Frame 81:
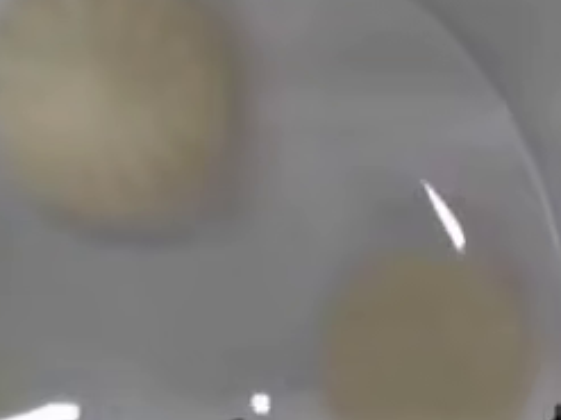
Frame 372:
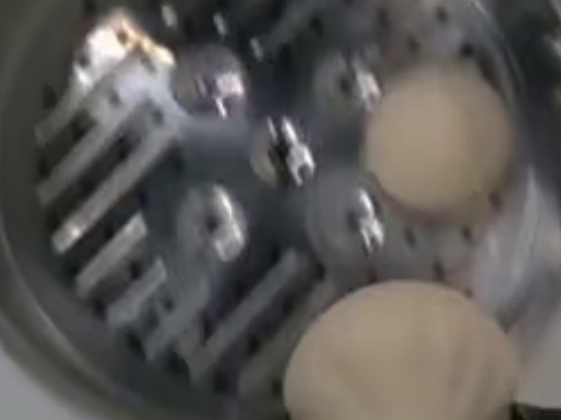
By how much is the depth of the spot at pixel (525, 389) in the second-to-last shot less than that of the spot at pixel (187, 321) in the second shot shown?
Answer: 82 mm
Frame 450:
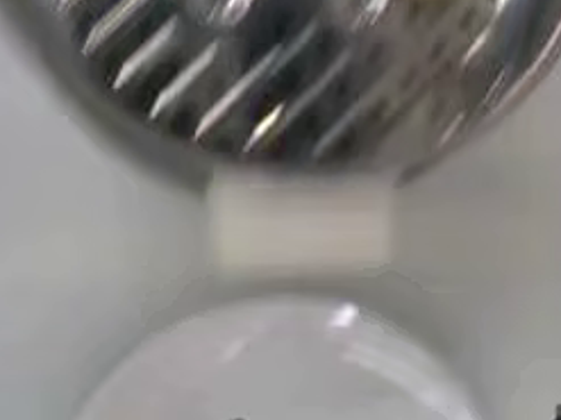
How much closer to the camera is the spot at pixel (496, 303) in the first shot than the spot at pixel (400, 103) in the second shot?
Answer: 73 mm
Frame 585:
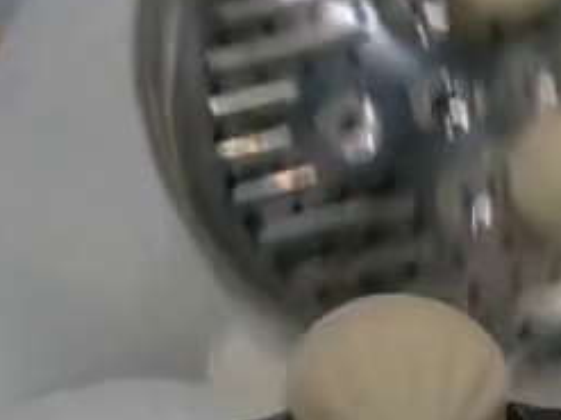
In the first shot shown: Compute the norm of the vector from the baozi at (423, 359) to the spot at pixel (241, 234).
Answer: about 86 mm
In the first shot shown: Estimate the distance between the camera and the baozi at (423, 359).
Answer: about 286 mm
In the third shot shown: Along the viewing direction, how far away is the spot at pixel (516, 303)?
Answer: about 554 mm
